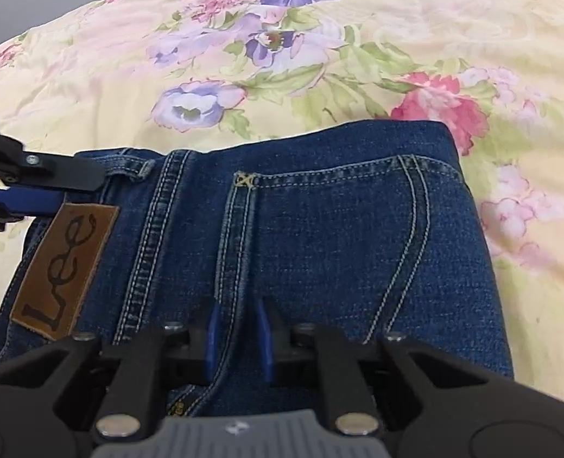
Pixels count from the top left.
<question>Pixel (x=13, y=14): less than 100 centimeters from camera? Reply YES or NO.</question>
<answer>NO.</answer>
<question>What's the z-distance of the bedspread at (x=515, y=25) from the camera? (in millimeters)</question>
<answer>Around 259 millimeters.</answer>
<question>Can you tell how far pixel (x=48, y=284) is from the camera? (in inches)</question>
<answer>Around 7 inches.</answer>
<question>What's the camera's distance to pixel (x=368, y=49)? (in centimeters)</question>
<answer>Around 28 centimeters.</answer>
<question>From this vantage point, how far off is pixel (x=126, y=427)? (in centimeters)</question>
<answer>Around 5 centimeters.</answer>
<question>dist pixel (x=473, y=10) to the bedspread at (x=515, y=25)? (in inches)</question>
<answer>Around 2 inches.</answer>
